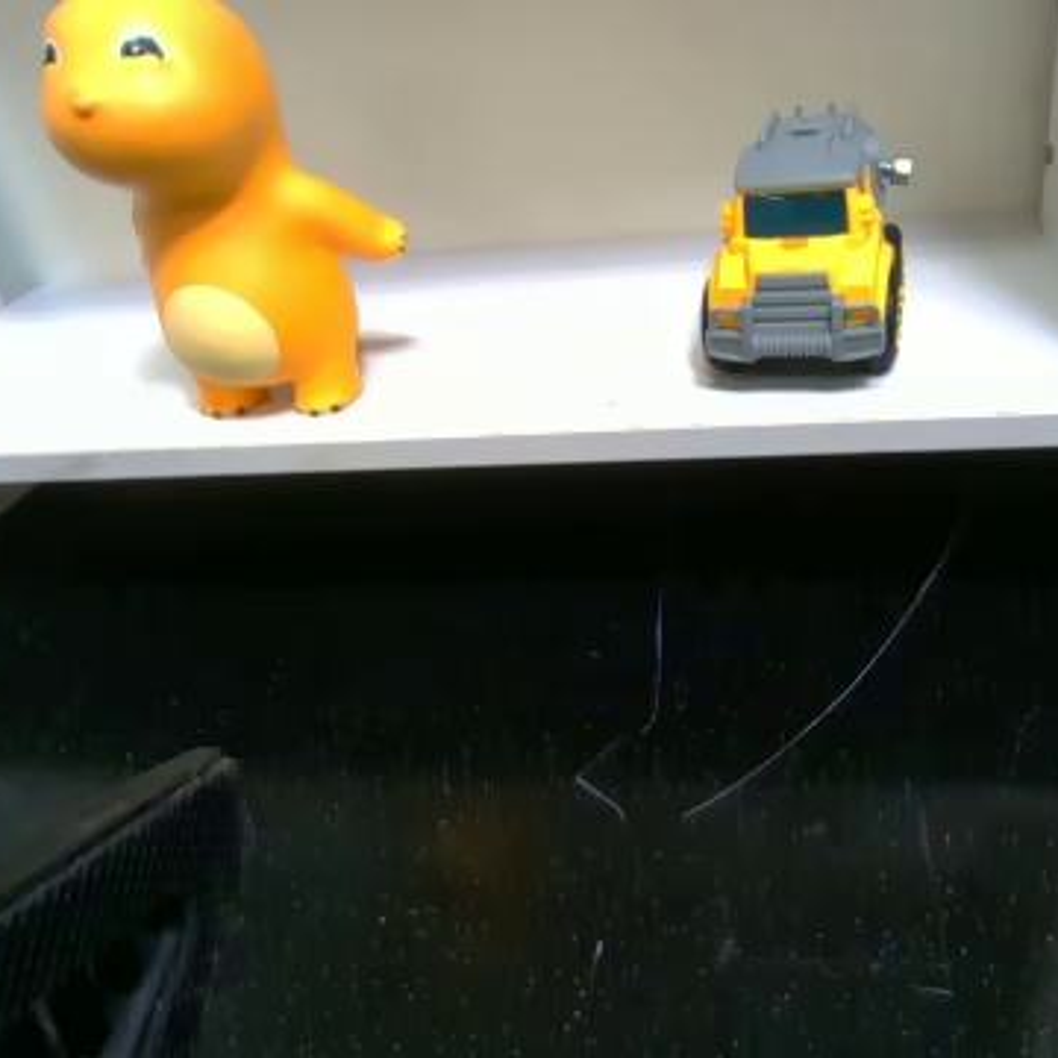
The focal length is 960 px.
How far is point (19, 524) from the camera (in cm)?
50.3
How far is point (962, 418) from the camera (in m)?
0.28
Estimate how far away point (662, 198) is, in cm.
45.4
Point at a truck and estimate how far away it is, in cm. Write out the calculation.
Pixel: (800, 307)
Edges: (798, 365), (815, 113)
Span in the image = √((815 - 798)² + (365 - 113)²) = 253 px
Physical span ≈ 8.2 cm
Distance = focal length · physical span / span in the image = 960 · 8.2 / 253 = 31.1 cm
